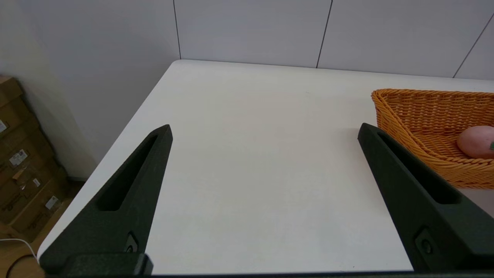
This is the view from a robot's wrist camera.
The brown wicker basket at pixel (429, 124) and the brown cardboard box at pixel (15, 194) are 135.3 centimetres apart.
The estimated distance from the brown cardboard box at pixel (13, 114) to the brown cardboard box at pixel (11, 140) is 9.6 centimetres.
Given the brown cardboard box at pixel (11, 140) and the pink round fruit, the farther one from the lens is the brown cardboard box.
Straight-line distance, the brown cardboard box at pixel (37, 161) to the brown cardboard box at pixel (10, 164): 11.3 centimetres.
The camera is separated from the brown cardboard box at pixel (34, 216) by 104.6 centimetres.
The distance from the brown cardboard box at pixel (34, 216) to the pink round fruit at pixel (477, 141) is 148.3 centimetres.
